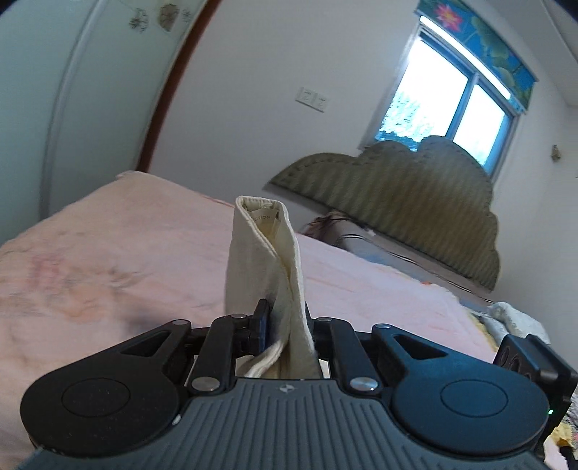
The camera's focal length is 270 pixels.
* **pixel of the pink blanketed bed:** column 108, row 260
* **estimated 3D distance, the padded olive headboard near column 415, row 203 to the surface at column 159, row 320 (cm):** 168.7
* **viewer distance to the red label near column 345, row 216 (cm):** no red label in this image
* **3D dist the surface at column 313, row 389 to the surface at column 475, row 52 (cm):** 247.0
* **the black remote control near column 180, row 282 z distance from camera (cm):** no black remote control in this image
